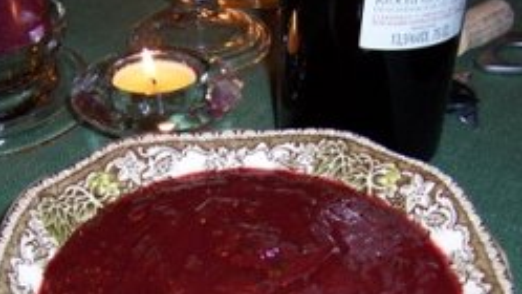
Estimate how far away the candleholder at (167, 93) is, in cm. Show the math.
Endpoints: (70, 99), (242, 84)
Physical size ≈ 8.5 cm
Apparent size = √((242 − 70)² + (99 − 84)²) = 173 px
Focal length ≈ 800 px
Depth = focal length × physical size ÷ apparent size = 800 × 8.5 ÷ 173 = 39.3 cm
